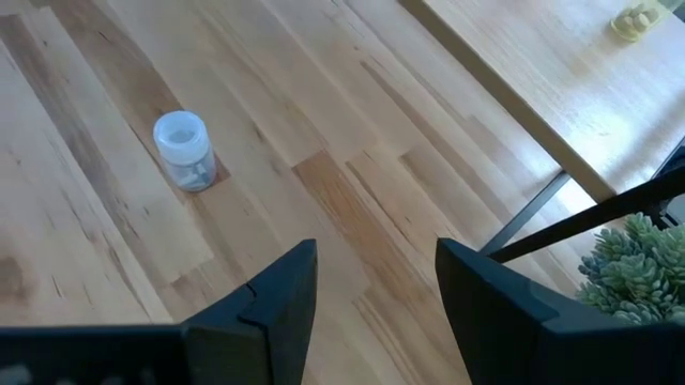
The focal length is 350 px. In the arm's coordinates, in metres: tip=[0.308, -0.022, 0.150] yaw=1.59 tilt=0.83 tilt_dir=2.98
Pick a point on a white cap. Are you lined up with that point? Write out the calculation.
White cap: pixel (182, 139)
Going straight down, the gripper lands at: (321, 316)
Gap right in the image ≈ -0.101 m
Gap up in the image ≈ 0.099 m
Image right, in the arm's axes = (cos(yaw), sin(yaw)) = (cos(1.59), sin(1.59)) = (-0.019, 1.000)
Image up, in the arm's axes = (-sin(yaw), cos(yaw)) = (-1.000, -0.019)
Move = gap right · image right + gap up · image up = -0.101 · (-0.019, 1.000) + 0.099 · (-1.000, -0.019) = (-0.097, -0.103) m
Goal = tip + move = (0.308, -0.022) + (-0.097, -0.103) = (0.211, -0.125) m
Length of the move = √((-0.097)² + (-0.103)²) = 0.141 m
Lined up (within 0.02 m)? 0.141 ≥ 0.02, so no
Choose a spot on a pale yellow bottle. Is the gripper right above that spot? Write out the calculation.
Pale yellow bottle: pixel (638, 17)
Going straight down, the gripper lands at: (321, 316)
Gap right in the image ≈ 0.181 m
Gap up in the image ≈ 0.170 m
Image right, in the arm's axes = (cos(yaw), sin(yaw)) = (cos(1.59), sin(1.59)) = (-0.019, 1.000)
Image up, in the arm's axes = (-sin(yaw), cos(yaw)) = (-1.000, -0.019)
Move = gap right · image right + gap up · image up = 0.181 · (-0.019, 1.000) + 0.170 · (-1.000, -0.019) = (-0.173, 0.178) m
Goal = tip + move = (0.308, -0.022) + (-0.173, 0.178) = (0.135, 0.156) m
Length of the move = √((-0.173)² + 0.178²) = 0.248 m
Lined up (within 0.02 m)? 0.248 ≥ 0.02, so no
